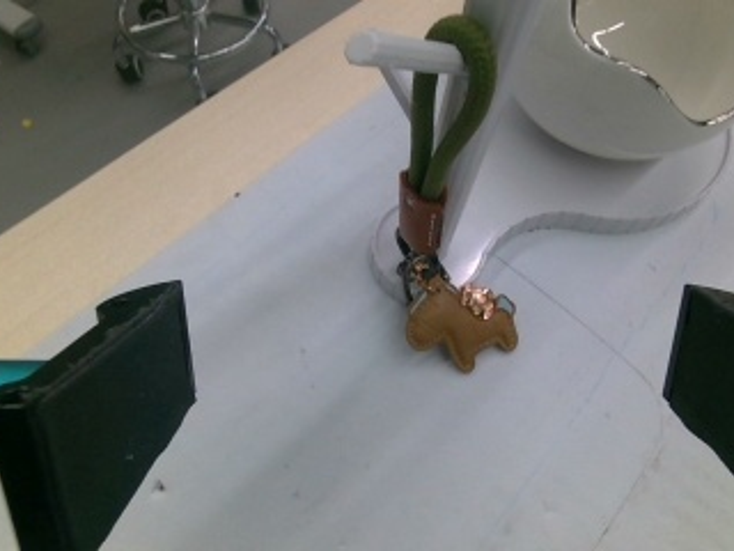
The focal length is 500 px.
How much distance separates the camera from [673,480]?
219mm

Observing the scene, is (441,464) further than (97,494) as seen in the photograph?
Yes

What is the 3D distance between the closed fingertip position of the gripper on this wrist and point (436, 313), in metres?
0.118

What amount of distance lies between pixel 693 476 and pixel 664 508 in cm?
2.2

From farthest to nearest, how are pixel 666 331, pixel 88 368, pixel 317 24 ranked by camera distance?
1. pixel 317 24
2. pixel 666 331
3. pixel 88 368

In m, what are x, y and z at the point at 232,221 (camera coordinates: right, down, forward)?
(-0.072, -0.029, 0.270)

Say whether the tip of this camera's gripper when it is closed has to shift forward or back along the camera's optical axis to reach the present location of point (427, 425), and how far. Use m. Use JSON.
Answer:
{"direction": "forward", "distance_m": 0.114}

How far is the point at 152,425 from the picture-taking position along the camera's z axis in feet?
0.257

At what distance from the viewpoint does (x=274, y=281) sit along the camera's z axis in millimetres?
256

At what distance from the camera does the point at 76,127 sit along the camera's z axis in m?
1.089

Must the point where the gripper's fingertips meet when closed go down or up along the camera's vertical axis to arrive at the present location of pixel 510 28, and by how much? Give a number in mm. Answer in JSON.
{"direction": "up", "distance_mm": 71}

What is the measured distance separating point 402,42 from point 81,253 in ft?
0.796

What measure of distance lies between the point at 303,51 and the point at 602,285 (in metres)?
0.253

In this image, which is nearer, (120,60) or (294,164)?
(294,164)

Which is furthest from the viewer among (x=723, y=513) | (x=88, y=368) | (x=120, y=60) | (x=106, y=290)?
(x=120, y=60)

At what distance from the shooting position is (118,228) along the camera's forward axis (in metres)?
0.290

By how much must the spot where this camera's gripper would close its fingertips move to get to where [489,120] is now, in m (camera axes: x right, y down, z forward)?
(0.027, -0.057, 0.045)

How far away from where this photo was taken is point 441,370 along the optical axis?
0.782 feet

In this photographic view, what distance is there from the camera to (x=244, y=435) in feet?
0.737

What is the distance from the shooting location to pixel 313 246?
0.265m

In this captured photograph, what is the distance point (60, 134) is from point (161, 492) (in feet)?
3.645

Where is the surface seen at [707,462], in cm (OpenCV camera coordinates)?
(15.6, 8.6, 22.3)

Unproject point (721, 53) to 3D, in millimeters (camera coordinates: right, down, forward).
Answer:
(182, -114, 249)

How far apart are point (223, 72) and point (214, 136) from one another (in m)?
0.932

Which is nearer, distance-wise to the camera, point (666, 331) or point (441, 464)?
point (441, 464)

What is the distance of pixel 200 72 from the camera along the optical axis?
112.5cm

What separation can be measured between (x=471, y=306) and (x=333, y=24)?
24.9cm
